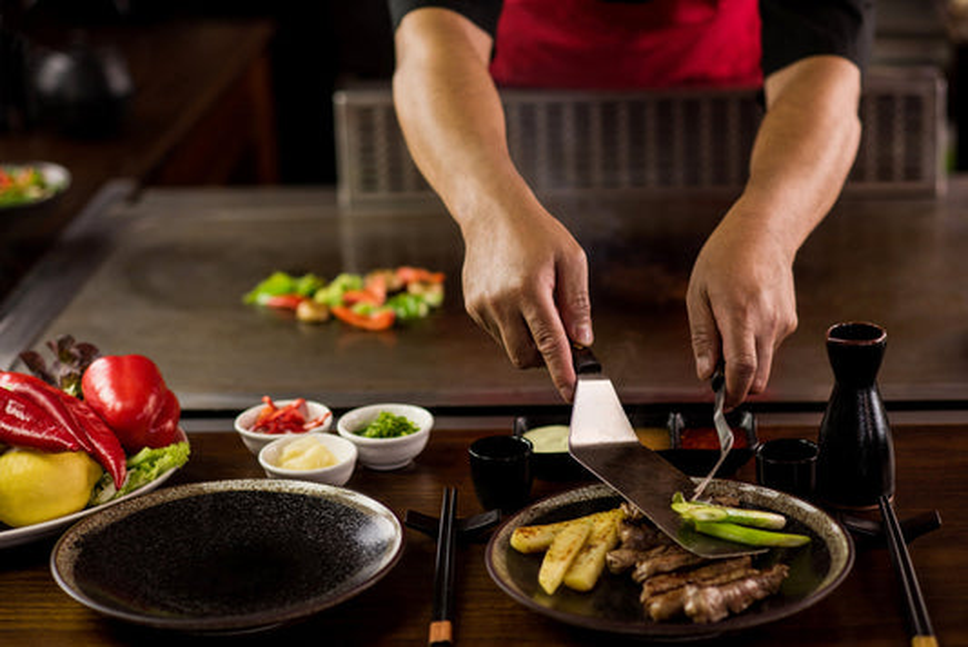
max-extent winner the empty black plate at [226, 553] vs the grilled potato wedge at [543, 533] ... The empty black plate.
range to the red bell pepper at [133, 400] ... 1.5 m.
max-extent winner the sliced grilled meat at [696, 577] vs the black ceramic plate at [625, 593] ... The black ceramic plate.
